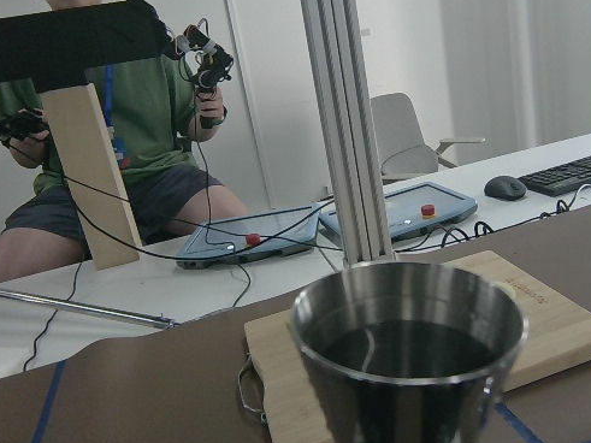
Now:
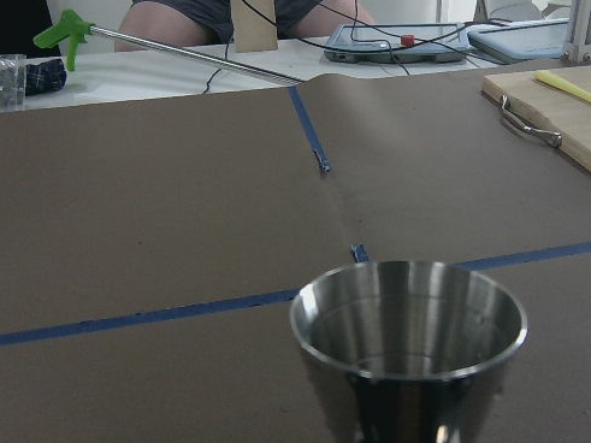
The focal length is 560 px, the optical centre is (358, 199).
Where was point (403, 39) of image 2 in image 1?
[248, 238]
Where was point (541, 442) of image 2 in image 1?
out of view
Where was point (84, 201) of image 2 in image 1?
out of view
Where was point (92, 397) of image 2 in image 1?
out of view
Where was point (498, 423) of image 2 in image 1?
out of view
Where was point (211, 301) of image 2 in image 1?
out of view
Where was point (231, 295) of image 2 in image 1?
out of view
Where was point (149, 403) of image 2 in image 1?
out of view
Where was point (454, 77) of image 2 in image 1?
[231, 319]
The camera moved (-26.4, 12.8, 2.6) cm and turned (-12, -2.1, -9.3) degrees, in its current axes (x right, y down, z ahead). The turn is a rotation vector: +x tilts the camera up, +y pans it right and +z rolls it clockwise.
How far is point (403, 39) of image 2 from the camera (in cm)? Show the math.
In image 1: (248, 238)
Lens distortion: small
Corrected for the turn = (248, 238) rotated by (12, 2.1, 9.3) degrees = (273, 104)
Disparity in x = 273 - 403 = -130 px
Pixels from centre = 273 - 358 = -85 px
Depth = (focal length · move right - pixels from centre · move ahead) / disparity = (560 · (-26.4) - (-85) · 2.6) / (-130) = (-14784 - (-221)) / (-130) = -14563 / (-130) = 112.0 cm
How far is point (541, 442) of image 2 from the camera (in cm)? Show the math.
In image 1: out of view, so can't triangulate
Depth by eye ≈ 24.2 cm
